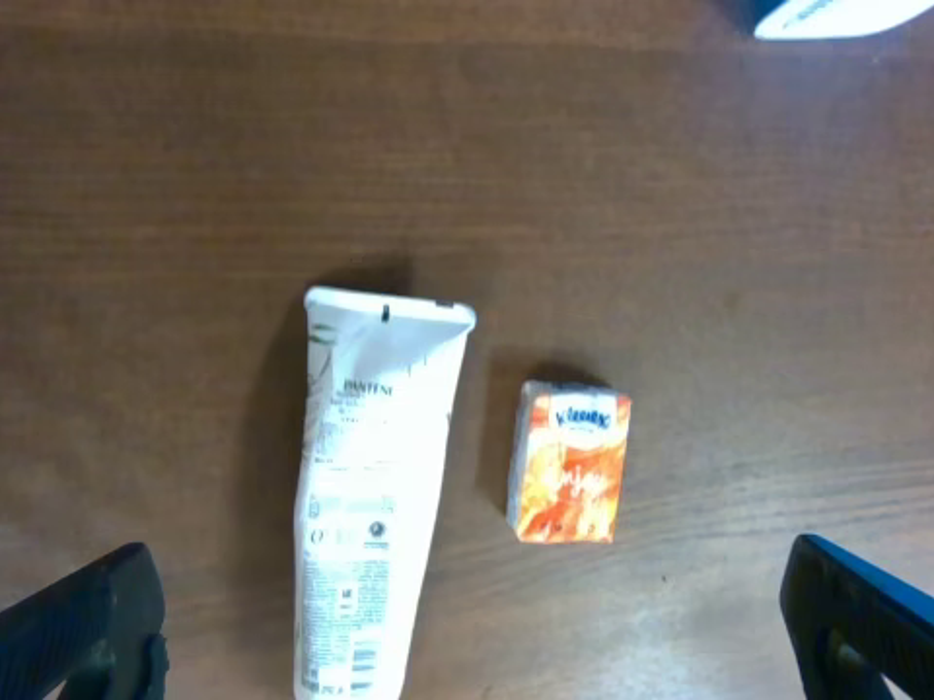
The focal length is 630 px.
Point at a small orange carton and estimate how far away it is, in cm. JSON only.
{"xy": [573, 415], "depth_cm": 29.9}
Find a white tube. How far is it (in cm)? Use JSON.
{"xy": [386, 339], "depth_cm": 26.9}
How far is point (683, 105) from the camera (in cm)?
31.4
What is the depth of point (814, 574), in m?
0.087
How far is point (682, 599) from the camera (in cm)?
36.6
